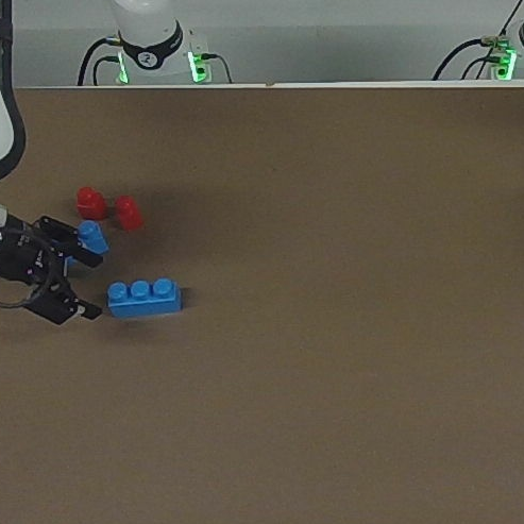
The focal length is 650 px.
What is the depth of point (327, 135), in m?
1.172
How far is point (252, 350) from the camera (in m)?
0.933
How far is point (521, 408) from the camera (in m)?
0.890
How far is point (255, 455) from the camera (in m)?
0.848
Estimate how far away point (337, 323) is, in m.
0.958
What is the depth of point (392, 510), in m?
0.811
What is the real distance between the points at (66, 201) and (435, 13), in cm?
121.6
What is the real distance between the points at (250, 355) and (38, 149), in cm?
55.0
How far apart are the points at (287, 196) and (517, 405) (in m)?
0.487
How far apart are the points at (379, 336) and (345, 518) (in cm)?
24.8
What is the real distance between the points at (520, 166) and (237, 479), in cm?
68.0
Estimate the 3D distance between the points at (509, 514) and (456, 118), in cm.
67.8
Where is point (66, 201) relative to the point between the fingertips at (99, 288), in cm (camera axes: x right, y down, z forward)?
-11.6, -12.5, 15.5
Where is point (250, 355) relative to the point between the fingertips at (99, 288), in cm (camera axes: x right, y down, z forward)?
21.0, 9.6, 1.1
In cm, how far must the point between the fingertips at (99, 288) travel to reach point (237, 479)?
32.6
